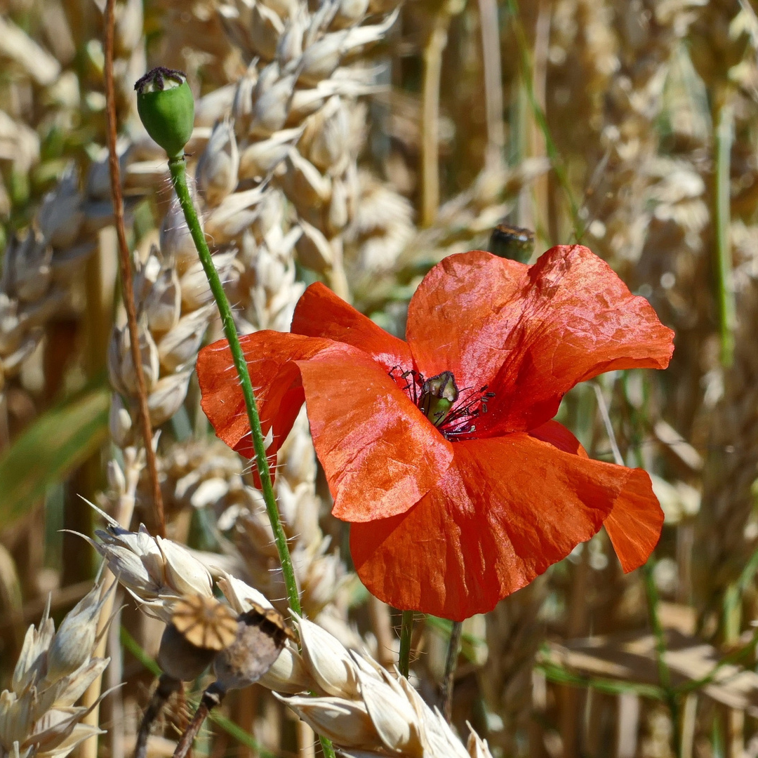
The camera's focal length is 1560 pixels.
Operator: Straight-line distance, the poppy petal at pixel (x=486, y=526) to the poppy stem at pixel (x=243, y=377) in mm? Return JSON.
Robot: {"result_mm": 45}
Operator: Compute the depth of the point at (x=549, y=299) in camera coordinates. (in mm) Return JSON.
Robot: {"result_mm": 274}
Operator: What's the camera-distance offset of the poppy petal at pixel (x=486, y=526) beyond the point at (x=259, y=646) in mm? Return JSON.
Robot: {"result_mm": 34}
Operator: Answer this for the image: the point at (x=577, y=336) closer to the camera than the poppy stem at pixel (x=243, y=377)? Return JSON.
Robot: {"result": false}
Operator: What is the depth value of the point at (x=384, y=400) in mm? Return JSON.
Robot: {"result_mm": 245}
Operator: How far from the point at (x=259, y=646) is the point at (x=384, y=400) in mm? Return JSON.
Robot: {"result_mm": 53}
